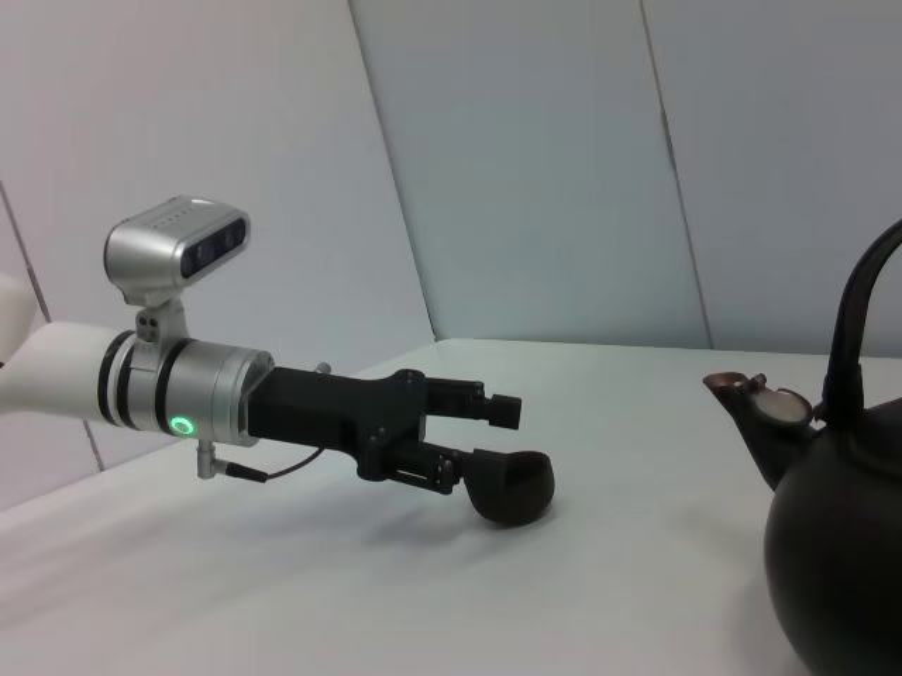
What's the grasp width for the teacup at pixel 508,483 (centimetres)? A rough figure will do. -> 5 centimetres.
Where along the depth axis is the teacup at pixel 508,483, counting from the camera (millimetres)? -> 462 millimetres.
